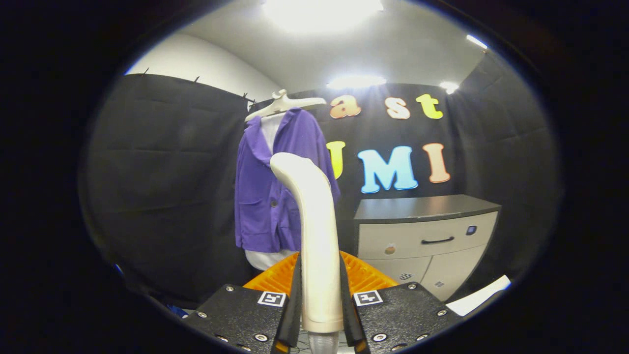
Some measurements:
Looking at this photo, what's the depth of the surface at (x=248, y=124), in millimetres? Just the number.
564
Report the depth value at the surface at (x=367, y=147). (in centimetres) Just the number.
97.2
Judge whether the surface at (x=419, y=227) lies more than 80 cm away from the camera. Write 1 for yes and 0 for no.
0
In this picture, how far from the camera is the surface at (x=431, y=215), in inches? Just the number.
14.1
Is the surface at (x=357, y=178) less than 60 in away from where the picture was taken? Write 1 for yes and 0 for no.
1
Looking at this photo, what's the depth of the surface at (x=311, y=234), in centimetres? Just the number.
12.1
